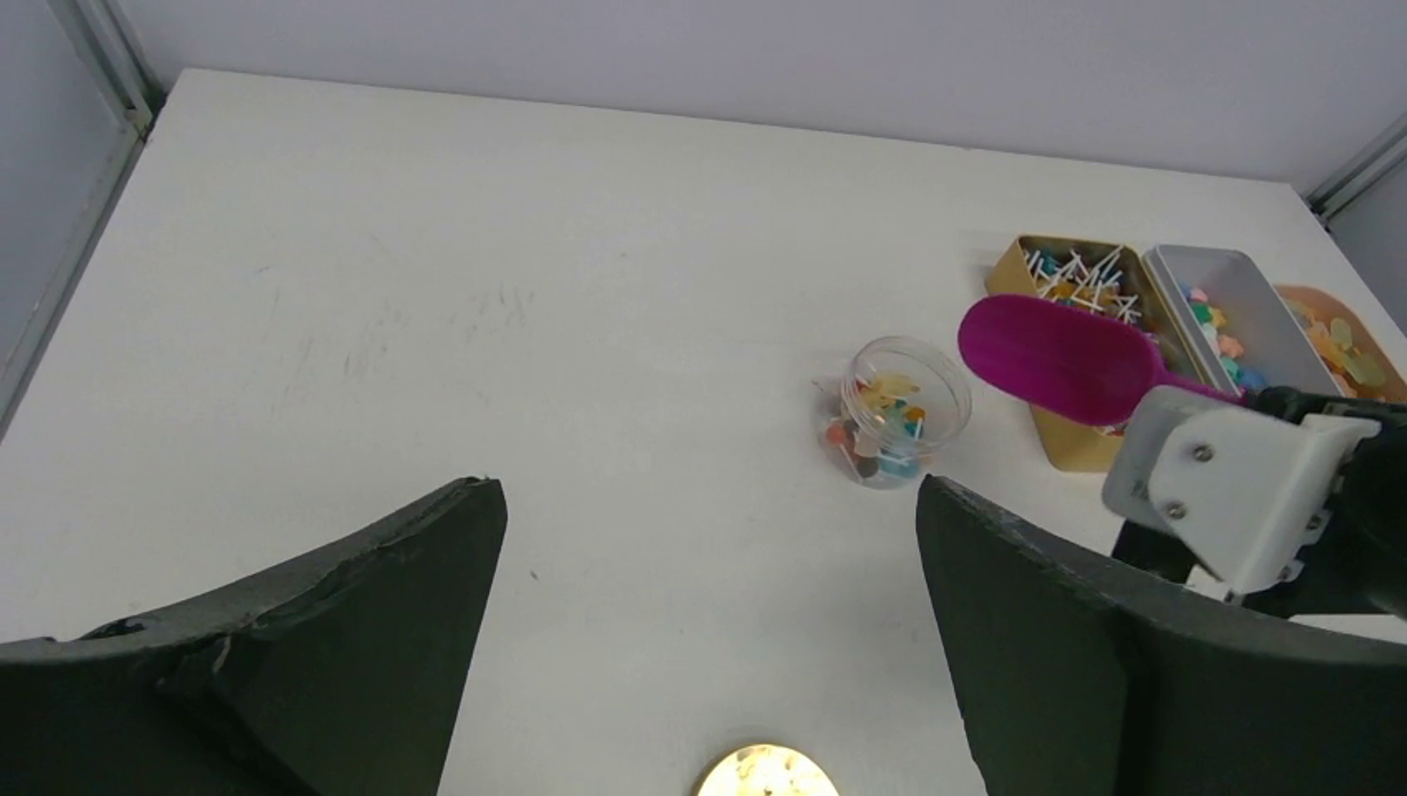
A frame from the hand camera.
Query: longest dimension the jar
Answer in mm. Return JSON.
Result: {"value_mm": 106}
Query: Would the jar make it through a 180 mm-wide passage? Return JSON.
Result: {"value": true}
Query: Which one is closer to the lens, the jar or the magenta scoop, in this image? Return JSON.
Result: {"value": "magenta scoop"}
